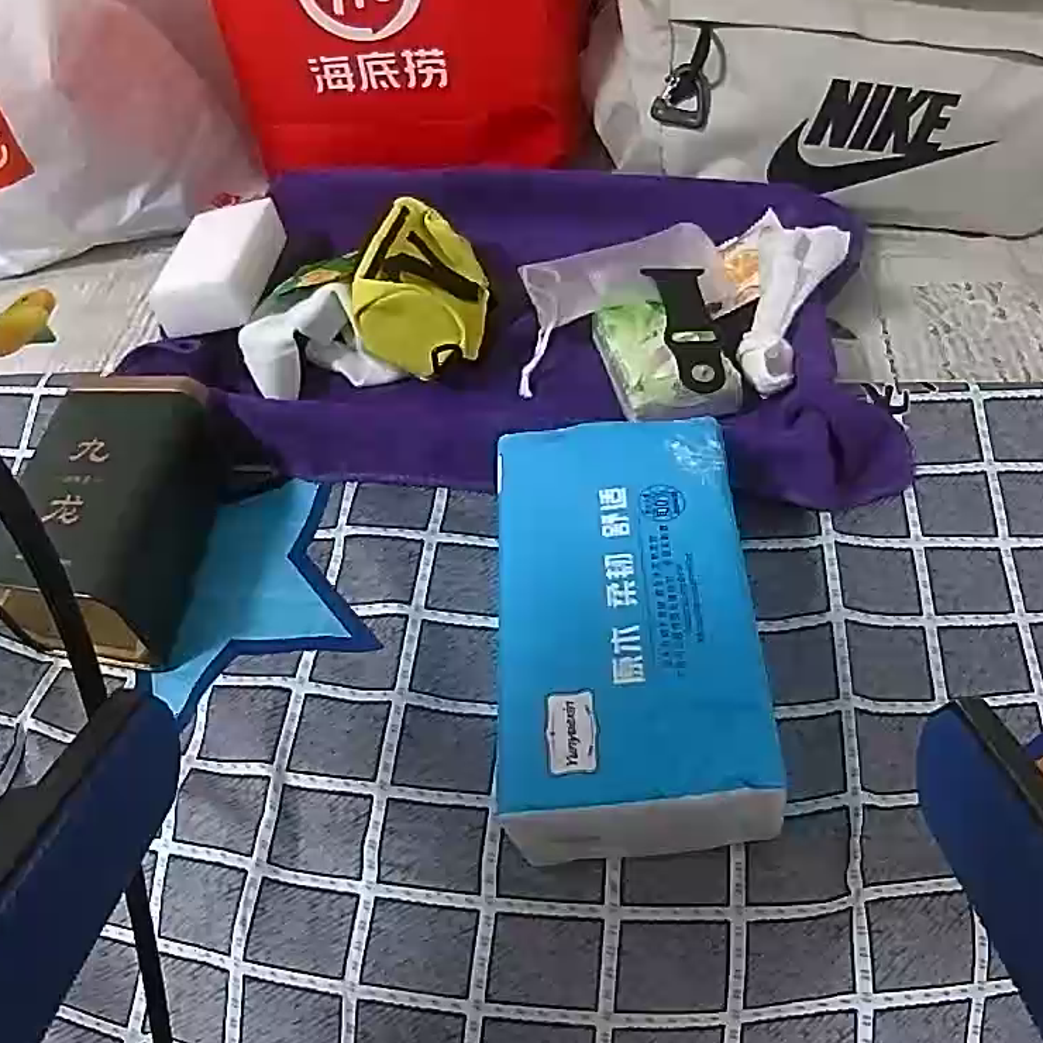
What horizontal direction, left or right, takes the green packet to the white sponge block @ (213, 265) in this picture? -> Left
quick one: does the blue tissue pack move right or left to get to the dark green tin @ (113, 516)? -> Left
To get to the white sponge block @ (213, 265) in this view, which way must the yellow pouch slide, left or right? -> Left
Does the blue tissue pack come in narrower than 10 centimetres? Yes or no? -> Yes
which way does the green packet need to move to get to the purple towel @ (420, 422)? left or right? -> Left
In this photo, would you say the dark green tin @ (113, 516) is down or up from the white sponge block @ (213, 265)? -> Down
Does moving the white sponge block @ (213, 265) to where the blue tissue pack is mean moving it farther from the camera or closer to the camera? -> Closer
